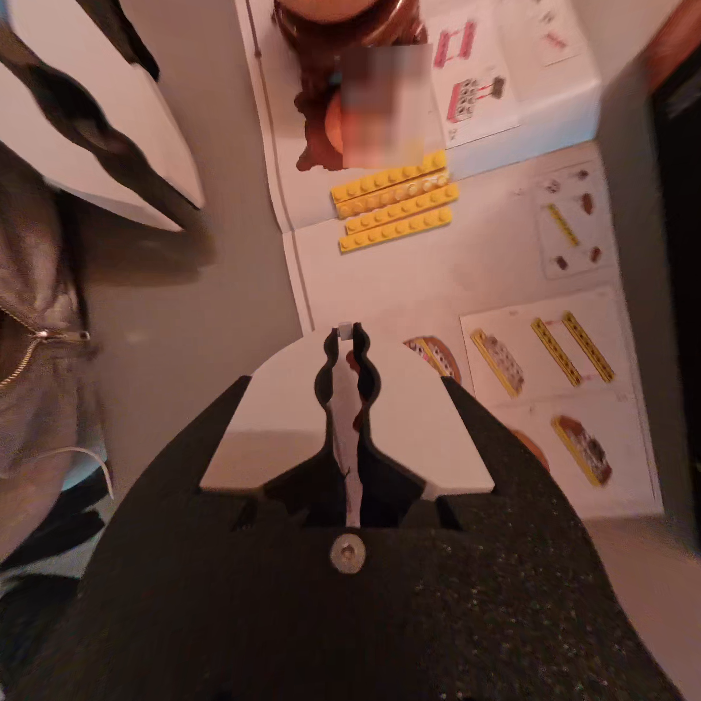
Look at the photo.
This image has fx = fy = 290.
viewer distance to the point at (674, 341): 14.9 centimetres
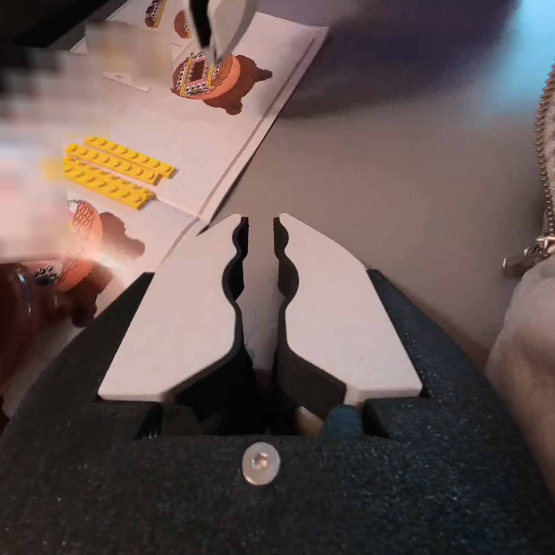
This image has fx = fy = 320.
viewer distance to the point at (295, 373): 7.4 centimetres
